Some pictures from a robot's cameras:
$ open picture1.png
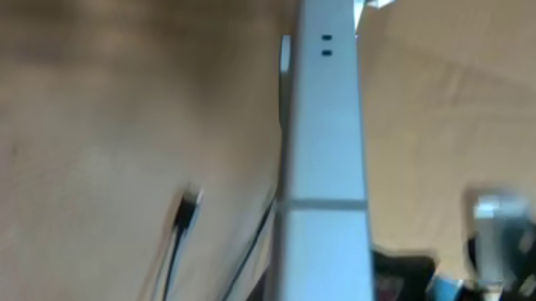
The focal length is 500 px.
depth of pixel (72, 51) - 194 millimetres.
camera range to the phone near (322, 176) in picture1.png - 84 millimetres.
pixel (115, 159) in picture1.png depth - 249 millimetres.
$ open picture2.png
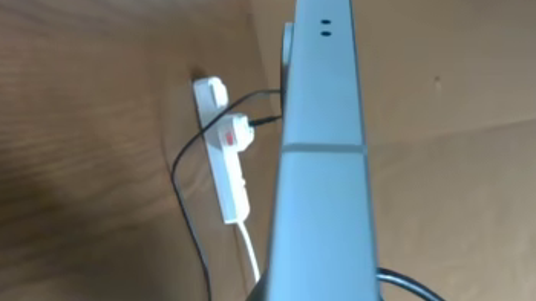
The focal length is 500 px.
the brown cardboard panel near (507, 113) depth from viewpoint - 985 millimetres.
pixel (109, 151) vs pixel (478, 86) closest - Pixel (109, 151).
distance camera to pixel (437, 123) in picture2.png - 1030 millimetres.
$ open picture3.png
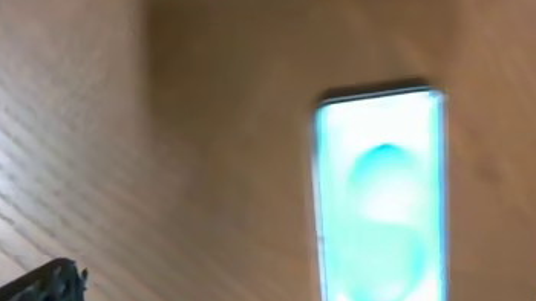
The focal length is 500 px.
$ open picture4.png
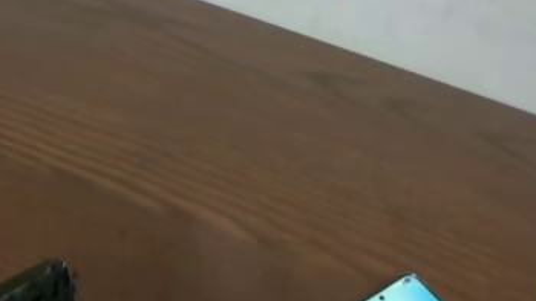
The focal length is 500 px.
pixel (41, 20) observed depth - 478 millimetres.
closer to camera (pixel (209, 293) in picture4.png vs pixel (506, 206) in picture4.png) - Pixel (209, 293) in picture4.png.
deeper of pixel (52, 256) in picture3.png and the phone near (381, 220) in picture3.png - The phone near (381, 220) in picture3.png.
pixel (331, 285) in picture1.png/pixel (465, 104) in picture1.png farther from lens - Pixel (465, 104) in picture1.png.
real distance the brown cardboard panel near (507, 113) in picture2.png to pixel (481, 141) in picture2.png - 77 millimetres.
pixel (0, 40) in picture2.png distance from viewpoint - 364 millimetres.
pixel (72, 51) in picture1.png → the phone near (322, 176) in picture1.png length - 145 millimetres.
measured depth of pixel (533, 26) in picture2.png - 936 millimetres.
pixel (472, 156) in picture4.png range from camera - 478 millimetres.
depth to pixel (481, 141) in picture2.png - 1011 millimetres.
